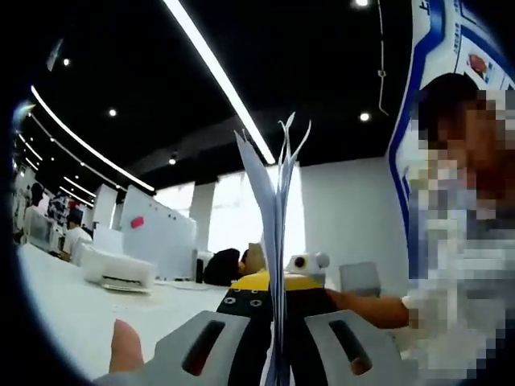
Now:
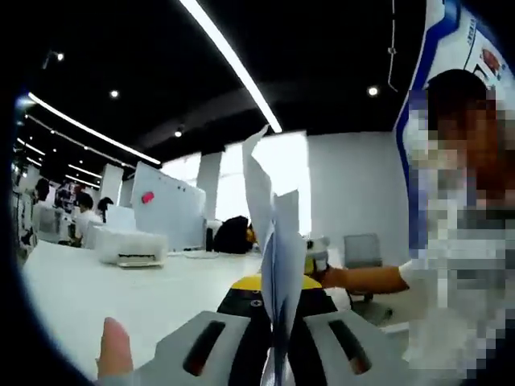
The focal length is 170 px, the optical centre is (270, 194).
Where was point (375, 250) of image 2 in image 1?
[373, 278]
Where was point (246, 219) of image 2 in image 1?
[238, 251]
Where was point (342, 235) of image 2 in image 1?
[338, 265]
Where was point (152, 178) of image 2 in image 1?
[143, 204]
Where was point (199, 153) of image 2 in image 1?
[192, 183]
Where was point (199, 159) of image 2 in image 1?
[192, 189]
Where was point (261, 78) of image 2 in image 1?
[254, 105]
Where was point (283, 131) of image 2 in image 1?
[276, 162]
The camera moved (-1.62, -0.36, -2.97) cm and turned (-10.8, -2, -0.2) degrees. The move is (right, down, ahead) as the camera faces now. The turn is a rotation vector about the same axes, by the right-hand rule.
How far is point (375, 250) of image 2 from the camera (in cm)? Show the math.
In image 1: (373, 278)
Lens distortion: too large to triangulate
Depth by eye ~ 144.2 cm
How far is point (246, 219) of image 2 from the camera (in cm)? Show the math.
In image 1: (238, 251)
Lens distortion: small
Without the rotation = (238, 251) rotated by (10.8, 2, 0.2) degrees = (245, 217)
Parallax in y = 217 - 219 = -2 px, too small to triangulate
Depth by eye ~ 166.8 cm
